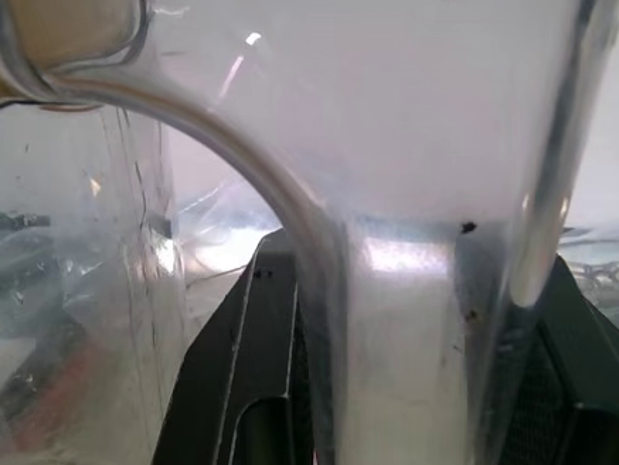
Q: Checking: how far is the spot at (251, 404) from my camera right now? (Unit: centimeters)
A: Roughly 6.2 cm from the viewpoint.
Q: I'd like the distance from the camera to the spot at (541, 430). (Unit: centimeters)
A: Depth: 6.3 cm.
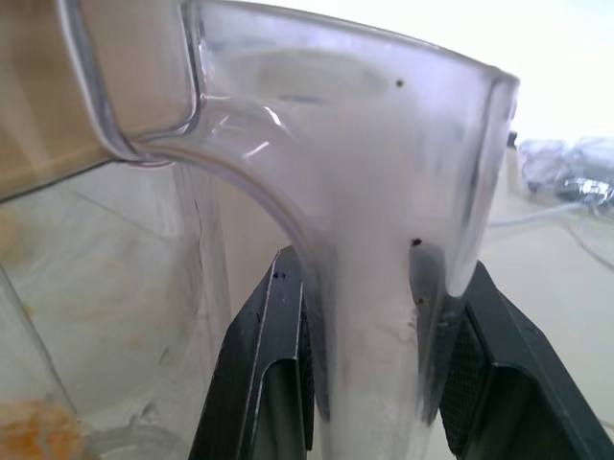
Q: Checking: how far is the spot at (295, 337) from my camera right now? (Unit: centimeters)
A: Roughly 6.4 cm from the viewpoint.
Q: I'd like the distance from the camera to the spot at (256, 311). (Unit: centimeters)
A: Depth: 6.7 cm.
